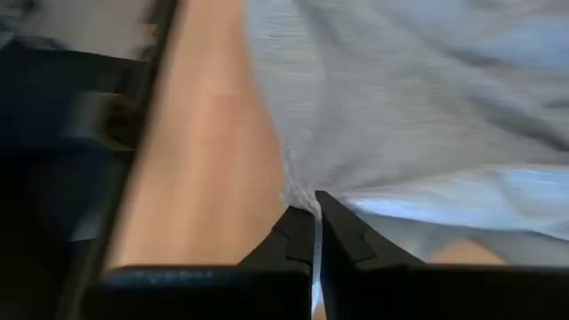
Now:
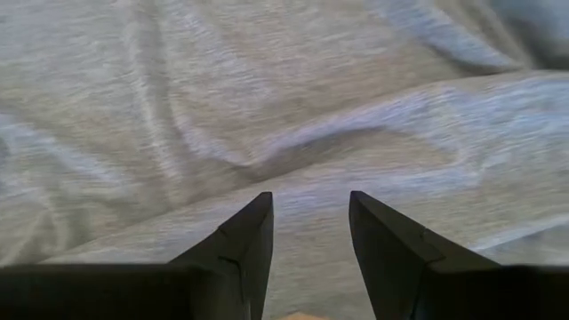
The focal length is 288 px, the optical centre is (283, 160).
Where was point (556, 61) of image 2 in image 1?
out of view
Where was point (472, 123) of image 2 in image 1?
out of view
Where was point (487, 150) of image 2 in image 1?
out of view
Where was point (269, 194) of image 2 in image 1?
on the gripper
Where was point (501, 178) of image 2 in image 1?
out of view
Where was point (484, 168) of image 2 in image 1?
out of view
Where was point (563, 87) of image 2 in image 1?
out of view
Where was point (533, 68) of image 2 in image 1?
out of view
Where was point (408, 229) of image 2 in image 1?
on the gripper
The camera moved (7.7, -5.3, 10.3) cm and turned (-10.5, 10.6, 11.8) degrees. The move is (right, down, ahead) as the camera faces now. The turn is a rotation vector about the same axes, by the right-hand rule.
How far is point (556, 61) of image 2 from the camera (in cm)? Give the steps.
Same point in image 1: out of view, so can't triangulate
Depth by eye ≈ 17.8 cm
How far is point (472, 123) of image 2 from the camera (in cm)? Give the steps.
Same point in image 1: out of view, so can't triangulate
Depth by eye ≈ 17.1 cm
